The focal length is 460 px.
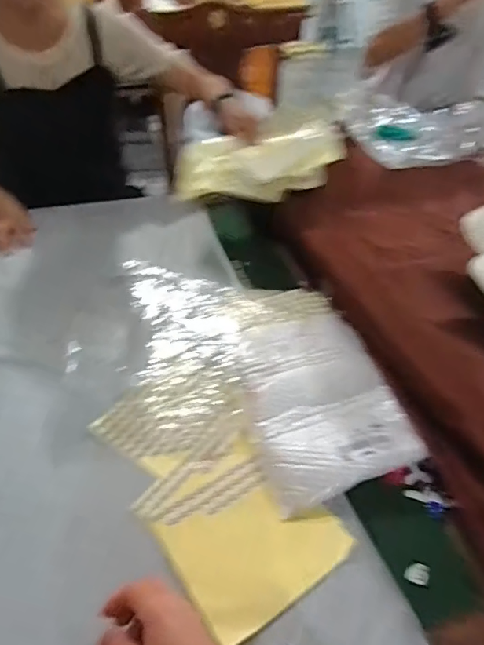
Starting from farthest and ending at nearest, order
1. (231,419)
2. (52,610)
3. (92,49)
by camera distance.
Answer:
1. (92,49)
2. (231,419)
3. (52,610)

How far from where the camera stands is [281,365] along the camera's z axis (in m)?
0.64

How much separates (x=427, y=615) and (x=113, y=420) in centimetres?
41.2

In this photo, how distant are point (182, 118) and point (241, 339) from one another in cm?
88.7

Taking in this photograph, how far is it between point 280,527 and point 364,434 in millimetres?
149

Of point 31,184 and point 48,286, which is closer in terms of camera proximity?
point 48,286

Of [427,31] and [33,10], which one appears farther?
[427,31]

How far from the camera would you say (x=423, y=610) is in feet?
1.51

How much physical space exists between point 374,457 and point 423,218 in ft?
1.51

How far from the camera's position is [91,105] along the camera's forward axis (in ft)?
3.76

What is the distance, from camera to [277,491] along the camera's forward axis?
528 mm

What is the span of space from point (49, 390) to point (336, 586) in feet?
1.41

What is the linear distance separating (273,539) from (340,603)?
0.284ft

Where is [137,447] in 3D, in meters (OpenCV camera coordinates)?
(-0.129, 0.155, 0.573)

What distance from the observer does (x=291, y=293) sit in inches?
30.17

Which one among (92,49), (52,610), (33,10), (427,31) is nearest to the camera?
(52,610)

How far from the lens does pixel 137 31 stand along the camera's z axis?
1.00 m

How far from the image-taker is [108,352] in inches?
26.75

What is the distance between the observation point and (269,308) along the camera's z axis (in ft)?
2.41

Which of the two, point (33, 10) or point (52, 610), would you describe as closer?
point (52, 610)

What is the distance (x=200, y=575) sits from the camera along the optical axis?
47.3 cm

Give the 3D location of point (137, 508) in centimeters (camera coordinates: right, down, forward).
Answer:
(-11.5, 20.6, 51.2)

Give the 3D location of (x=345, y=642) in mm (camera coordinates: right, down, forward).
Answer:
(97, 300, 434)
